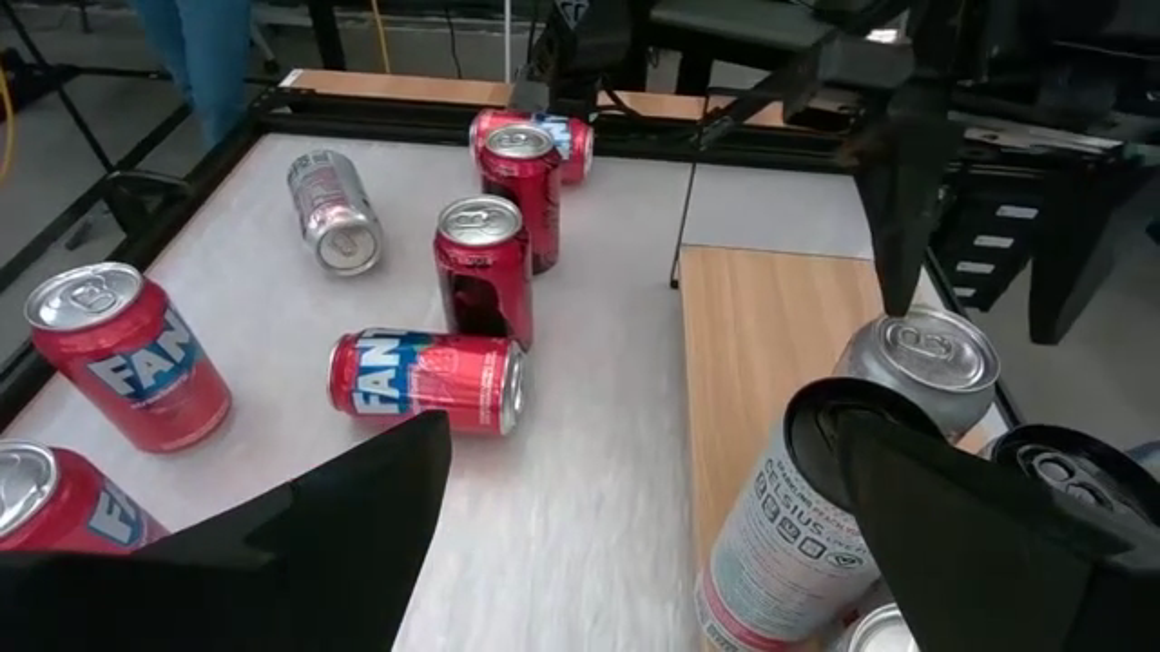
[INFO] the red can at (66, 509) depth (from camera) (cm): 24.8
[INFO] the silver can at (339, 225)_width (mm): 58
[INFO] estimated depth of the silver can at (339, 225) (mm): 479
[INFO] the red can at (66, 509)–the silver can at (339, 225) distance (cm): 28.3
